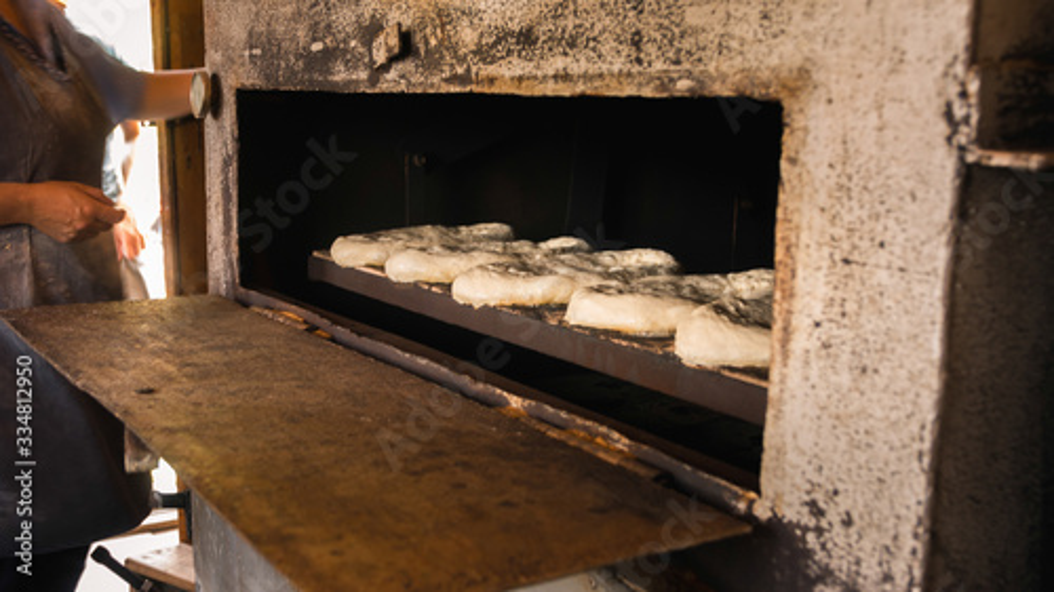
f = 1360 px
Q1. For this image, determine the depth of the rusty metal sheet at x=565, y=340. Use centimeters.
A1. 156.2

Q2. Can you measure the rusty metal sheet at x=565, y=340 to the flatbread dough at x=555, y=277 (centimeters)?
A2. 15.2

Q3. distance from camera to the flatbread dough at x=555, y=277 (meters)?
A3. 1.694

